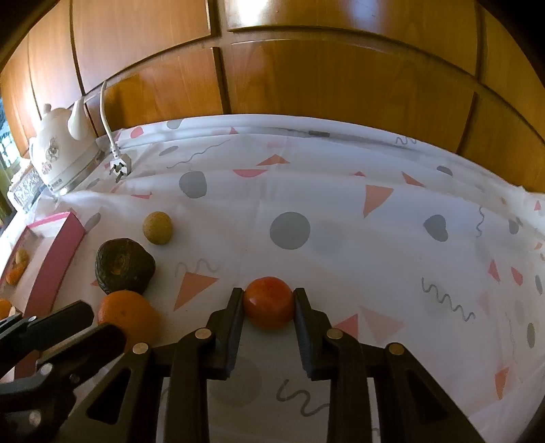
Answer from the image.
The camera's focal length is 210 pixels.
Which has the larger depth value, pixel x=305, y=113 or pixel x=385, y=186?

Pixel x=305, y=113

Does pixel x=315, y=271 or pixel x=185, y=93 sit farther from the camera?

Pixel x=185, y=93

What distance is pixel x=324, y=67 from the camera at in m?

0.203 meters

